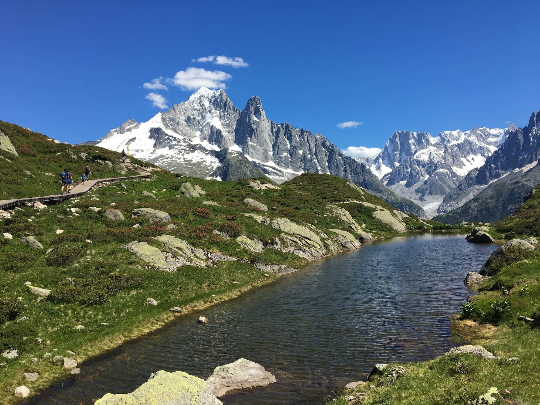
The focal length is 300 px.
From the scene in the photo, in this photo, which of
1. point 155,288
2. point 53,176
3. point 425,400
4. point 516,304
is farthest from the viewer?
point 53,176

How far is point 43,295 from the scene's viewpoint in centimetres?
2353

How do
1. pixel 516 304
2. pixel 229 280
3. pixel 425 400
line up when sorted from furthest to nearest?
pixel 229 280, pixel 516 304, pixel 425 400

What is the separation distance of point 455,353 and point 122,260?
30.3 m

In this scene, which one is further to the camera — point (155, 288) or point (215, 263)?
point (215, 263)

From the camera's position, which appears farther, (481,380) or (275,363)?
(275,363)

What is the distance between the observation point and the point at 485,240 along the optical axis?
77.5 meters

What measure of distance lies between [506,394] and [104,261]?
1280 inches

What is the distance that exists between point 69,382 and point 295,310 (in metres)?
17.8

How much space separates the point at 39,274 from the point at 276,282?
83.6 ft

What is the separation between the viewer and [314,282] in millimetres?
38812

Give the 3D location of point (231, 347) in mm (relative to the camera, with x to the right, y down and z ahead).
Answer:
(-2722, 10319, 21109)

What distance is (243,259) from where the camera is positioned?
141 ft

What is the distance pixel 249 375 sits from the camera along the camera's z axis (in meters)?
16.8

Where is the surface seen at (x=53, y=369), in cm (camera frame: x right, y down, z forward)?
(-1300, 1005, 1783)

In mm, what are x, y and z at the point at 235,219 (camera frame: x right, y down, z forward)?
(-6468, 3221, 54812)

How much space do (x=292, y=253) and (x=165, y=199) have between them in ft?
87.2

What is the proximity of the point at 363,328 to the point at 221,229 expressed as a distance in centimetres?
2943

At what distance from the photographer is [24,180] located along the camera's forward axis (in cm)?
4850

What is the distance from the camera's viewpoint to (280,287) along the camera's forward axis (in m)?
36.6

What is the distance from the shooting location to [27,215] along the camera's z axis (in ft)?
121

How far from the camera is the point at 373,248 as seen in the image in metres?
70.0

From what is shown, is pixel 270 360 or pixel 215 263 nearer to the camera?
pixel 270 360
